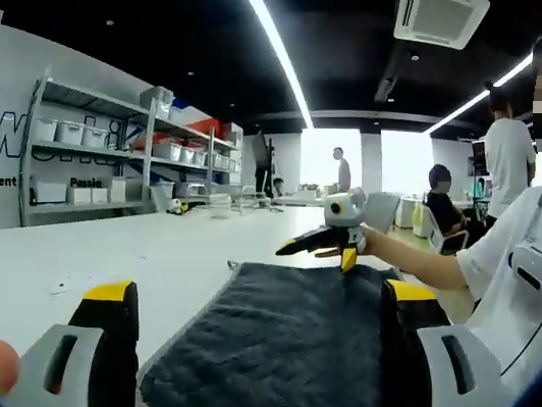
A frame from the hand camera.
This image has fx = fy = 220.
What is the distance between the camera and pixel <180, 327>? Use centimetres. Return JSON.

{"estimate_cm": 20.0}

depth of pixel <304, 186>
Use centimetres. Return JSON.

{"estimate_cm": 408.1}

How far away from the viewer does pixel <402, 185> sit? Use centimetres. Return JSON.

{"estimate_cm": 544.4}

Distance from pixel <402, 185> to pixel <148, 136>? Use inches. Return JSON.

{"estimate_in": 245.6}

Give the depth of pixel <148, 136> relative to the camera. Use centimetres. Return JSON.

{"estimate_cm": 217.7}

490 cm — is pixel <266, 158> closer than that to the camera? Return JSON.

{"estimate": true}

